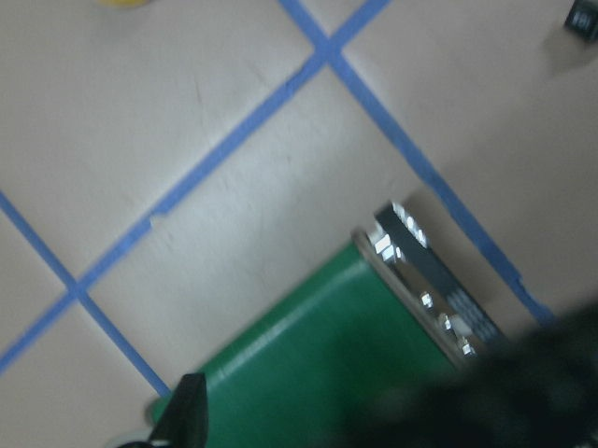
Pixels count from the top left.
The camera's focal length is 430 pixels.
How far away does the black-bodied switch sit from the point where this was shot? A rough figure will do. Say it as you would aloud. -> Two hundred thirty-four millimetres.
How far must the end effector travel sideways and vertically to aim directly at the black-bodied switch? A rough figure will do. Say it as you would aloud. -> Right: one hundred thirty-nine millimetres, up: one hundred sixty millimetres.
